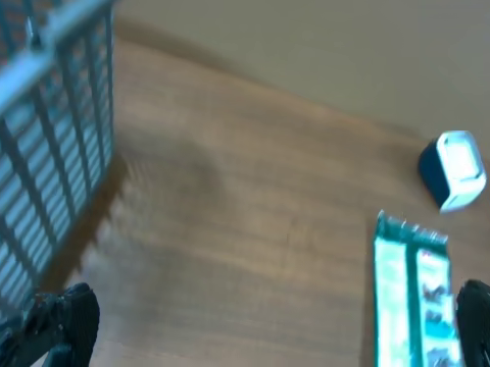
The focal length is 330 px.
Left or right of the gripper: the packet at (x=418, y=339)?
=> Right.
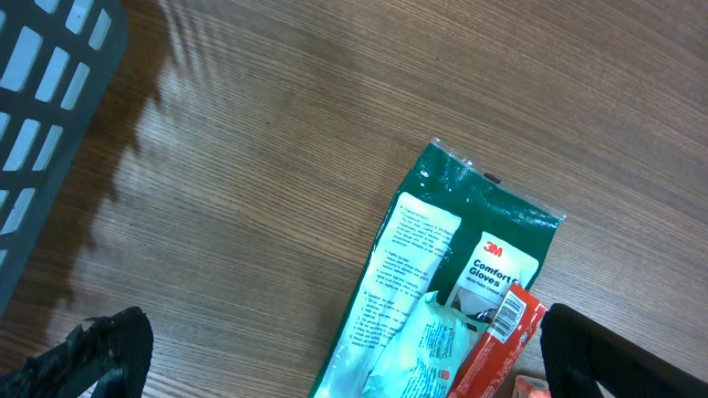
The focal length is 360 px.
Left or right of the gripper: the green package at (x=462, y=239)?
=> Right.
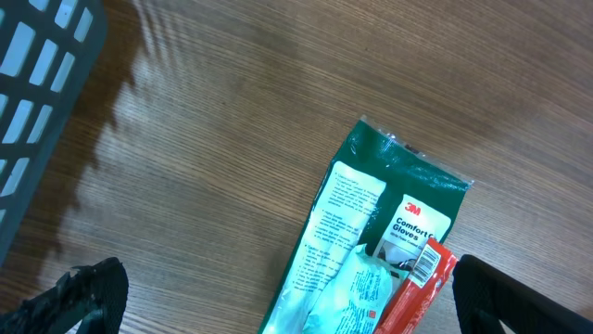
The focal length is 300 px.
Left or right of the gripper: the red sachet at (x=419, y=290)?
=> Right.
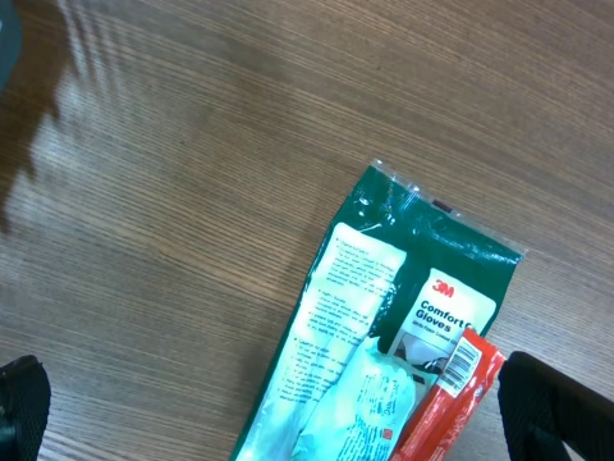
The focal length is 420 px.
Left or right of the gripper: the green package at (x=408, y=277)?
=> Right.
